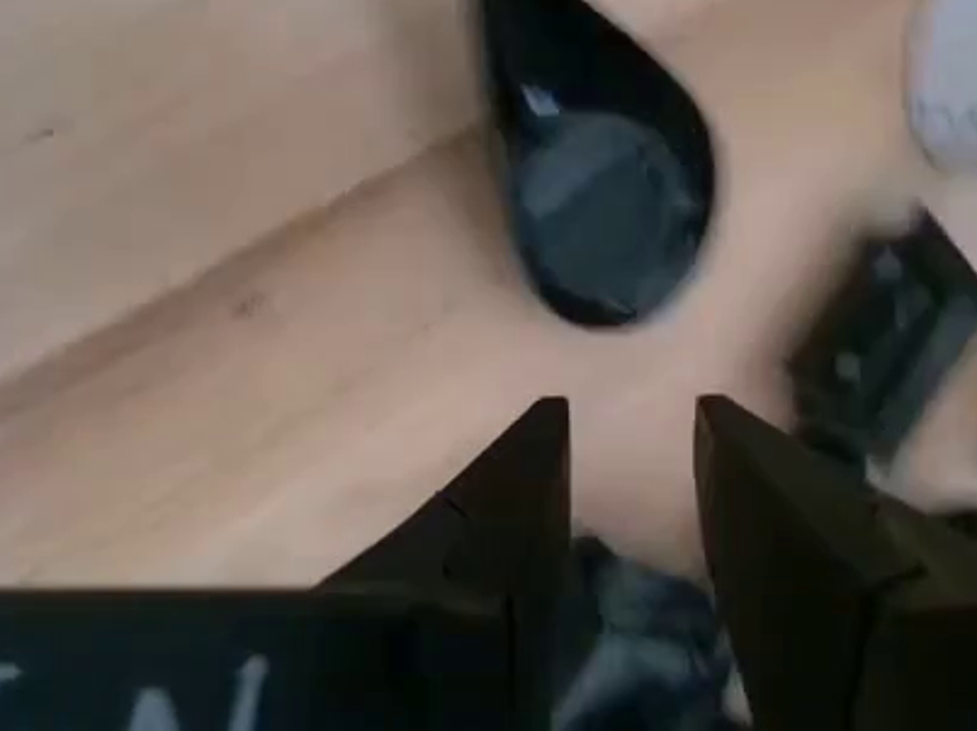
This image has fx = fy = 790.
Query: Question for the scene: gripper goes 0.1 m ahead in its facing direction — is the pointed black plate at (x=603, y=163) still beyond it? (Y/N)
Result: N
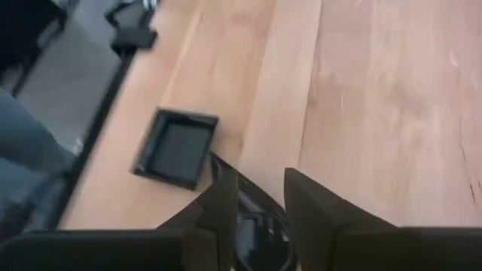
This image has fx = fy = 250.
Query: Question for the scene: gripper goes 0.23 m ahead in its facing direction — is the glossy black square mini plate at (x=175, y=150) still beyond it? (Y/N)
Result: N
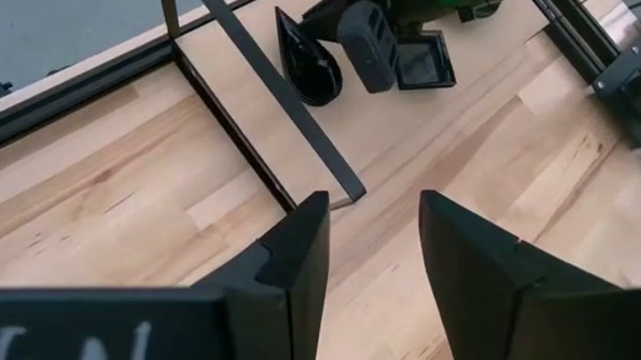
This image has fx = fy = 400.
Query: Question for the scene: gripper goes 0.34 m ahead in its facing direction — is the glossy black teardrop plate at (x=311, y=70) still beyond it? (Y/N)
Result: N
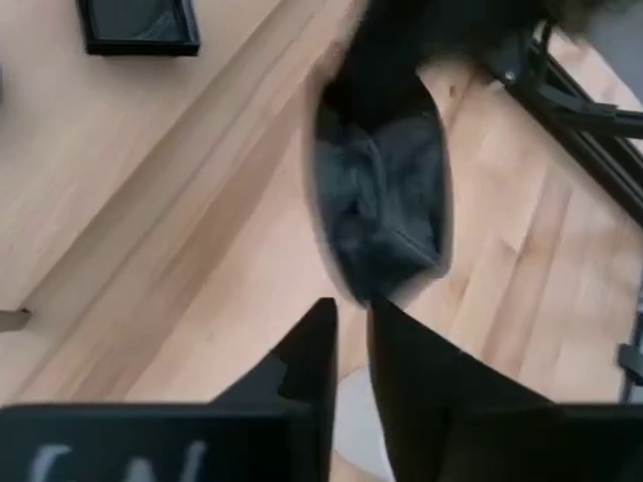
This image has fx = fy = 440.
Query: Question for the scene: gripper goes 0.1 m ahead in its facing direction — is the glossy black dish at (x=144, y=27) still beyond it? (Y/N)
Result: Y
